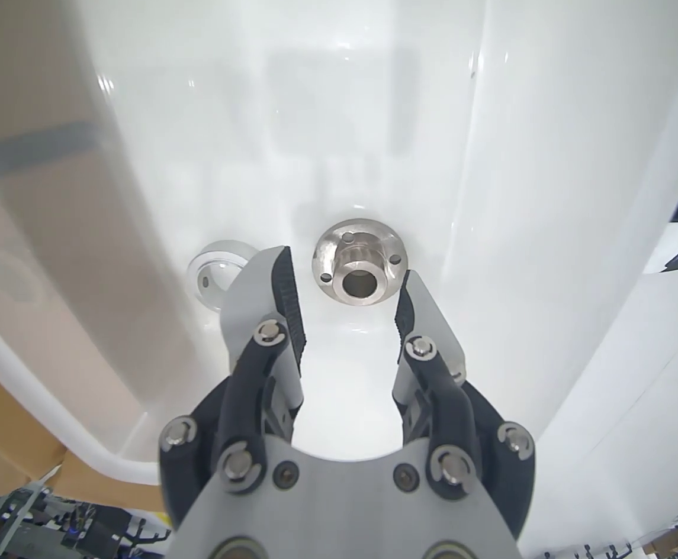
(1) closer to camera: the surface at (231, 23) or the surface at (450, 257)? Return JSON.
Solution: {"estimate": "surface at (231, 23)"}
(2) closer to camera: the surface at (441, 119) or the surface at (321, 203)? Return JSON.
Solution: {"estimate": "surface at (441, 119)"}
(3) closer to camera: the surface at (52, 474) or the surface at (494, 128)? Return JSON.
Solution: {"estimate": "surface at (494, 128)"}
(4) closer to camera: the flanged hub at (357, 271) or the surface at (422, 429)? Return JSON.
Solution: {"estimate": "surface at (422, 429)"}
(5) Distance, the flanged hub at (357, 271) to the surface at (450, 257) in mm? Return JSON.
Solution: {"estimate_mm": 62}
